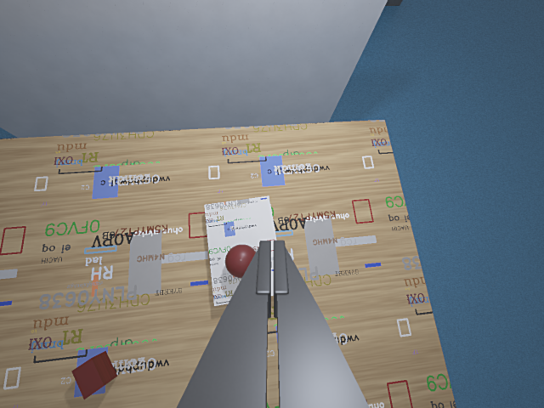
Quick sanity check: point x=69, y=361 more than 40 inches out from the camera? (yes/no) no
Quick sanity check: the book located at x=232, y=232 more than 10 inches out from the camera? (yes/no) yes
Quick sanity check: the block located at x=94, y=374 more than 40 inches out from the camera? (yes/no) no
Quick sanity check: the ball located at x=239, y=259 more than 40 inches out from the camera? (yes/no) no
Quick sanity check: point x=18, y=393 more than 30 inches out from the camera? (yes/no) no
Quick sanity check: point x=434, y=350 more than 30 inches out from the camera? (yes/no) no
